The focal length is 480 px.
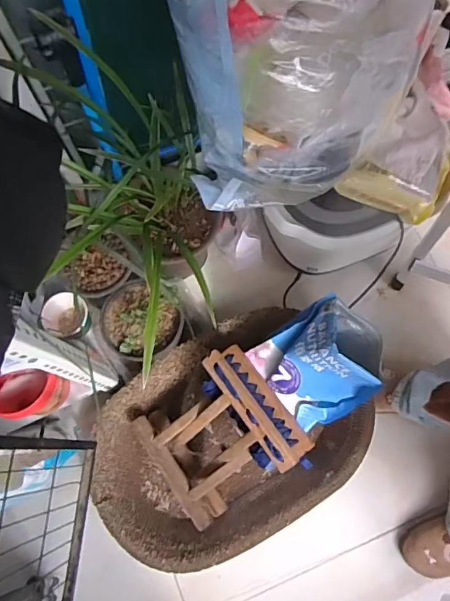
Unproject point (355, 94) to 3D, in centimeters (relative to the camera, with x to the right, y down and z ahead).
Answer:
(12.1, -19.1, 44.4)

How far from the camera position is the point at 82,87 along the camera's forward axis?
729 millimetres

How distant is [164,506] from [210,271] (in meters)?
0.52

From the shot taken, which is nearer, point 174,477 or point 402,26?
point 402,26

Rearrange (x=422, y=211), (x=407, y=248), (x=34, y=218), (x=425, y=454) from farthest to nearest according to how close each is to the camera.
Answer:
(x=407, y=248) → (x=425, y=454) → (x=422, y=211) → (x=34, y=218)

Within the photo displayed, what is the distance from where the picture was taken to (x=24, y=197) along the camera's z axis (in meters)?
0.38

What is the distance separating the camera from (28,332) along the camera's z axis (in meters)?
0.60

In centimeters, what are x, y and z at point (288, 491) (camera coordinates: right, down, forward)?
(12.6, 37.9, 95.1)

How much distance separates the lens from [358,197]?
84.1cm

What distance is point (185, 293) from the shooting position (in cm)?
106.1

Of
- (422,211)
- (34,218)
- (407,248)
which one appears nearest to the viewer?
(34,218)

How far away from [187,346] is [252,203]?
52.6 centimetres

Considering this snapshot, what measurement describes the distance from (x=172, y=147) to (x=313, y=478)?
2.240 ft

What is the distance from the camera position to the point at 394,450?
962mm

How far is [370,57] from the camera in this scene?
421mm

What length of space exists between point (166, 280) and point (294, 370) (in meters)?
0.38

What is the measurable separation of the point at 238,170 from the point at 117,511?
0.71 meters

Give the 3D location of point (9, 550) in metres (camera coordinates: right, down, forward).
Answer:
(-0.499, 0.578, 1.109)

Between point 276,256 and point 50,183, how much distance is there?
0.76 meters

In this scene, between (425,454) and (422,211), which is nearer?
(422,211)

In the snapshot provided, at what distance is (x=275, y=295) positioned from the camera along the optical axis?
1.13 metres

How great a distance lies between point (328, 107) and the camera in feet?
1.46

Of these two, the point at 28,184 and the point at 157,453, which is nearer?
the point at 28,184
